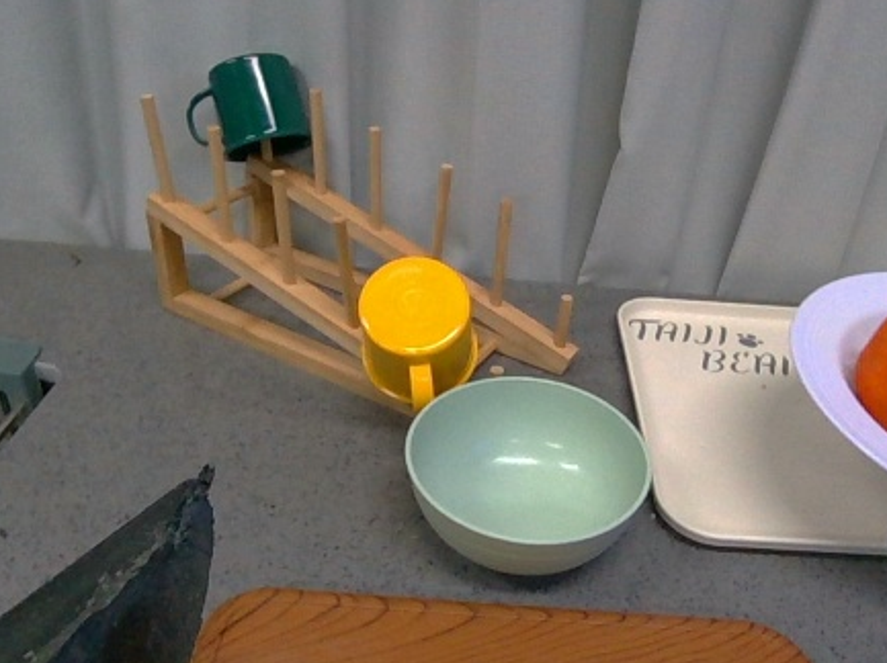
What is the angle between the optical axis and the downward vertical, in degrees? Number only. 58
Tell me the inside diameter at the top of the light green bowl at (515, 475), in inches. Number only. 5.1
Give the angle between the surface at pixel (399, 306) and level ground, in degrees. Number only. 38
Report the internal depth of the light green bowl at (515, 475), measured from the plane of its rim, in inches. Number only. 2.0
